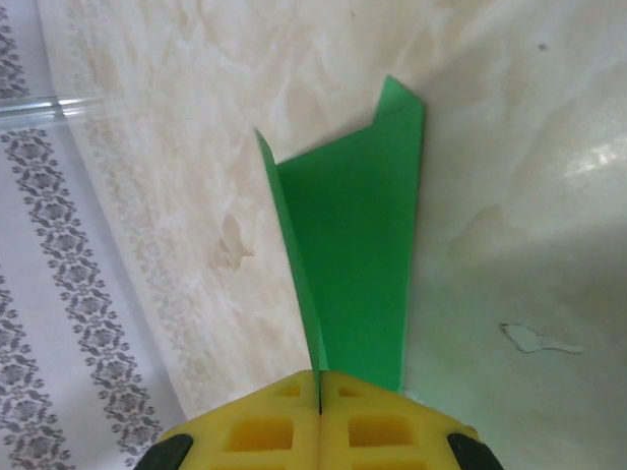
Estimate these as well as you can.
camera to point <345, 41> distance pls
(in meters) 0.105 m
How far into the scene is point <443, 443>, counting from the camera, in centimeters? 6.0 cm
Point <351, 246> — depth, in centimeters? 12.5 cm
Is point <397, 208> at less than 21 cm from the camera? yes
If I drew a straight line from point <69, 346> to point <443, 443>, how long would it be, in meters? 0.745 m
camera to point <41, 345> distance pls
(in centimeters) 63.8 cm
